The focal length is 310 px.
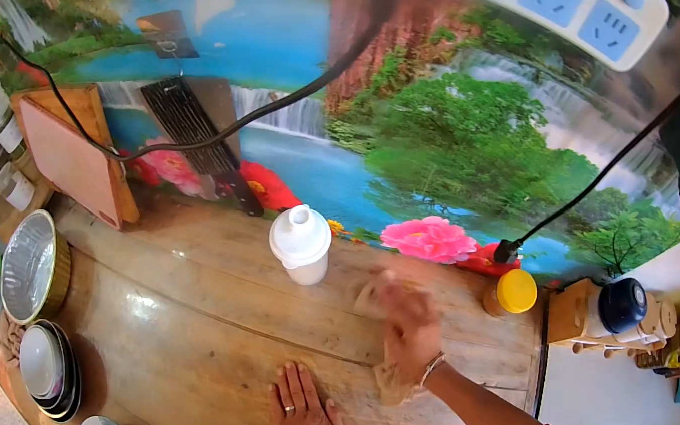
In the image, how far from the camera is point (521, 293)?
0.417 metres

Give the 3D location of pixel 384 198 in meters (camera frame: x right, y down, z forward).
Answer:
(0.060, -0.019, 0.416)

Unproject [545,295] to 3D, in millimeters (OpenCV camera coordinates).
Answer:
(422, 163, 512)

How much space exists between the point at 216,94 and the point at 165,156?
10.09 inches

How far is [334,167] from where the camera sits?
38.5cm

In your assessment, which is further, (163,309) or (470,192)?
(163,309)

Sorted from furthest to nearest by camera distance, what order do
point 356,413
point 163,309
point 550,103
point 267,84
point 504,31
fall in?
point 163,309 > point 356,413 > point 267,84 > point 550,103 > point 504,31

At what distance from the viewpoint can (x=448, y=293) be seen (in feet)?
1.698

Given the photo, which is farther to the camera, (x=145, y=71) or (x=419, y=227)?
(x=419, y=227)

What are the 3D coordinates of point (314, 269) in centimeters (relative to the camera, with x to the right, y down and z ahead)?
(-4.2, 9.3, 49.3)

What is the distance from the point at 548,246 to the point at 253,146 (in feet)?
1.472

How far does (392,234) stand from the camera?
492 mm

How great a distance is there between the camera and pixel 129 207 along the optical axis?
1.599 feet

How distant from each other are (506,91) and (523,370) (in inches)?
19.56

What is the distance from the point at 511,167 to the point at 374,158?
0.504 feet

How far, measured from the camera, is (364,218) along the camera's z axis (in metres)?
0.480

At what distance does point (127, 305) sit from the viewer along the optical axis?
0.491 m

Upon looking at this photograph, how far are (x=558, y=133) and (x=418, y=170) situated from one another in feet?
0.534

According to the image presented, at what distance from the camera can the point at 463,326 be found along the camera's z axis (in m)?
0.486

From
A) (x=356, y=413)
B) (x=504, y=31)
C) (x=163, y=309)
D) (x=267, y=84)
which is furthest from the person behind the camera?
(x=163, y=309)

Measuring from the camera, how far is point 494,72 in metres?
0.203

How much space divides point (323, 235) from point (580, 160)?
32.5 centimetres

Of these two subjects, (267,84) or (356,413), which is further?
(356,413)
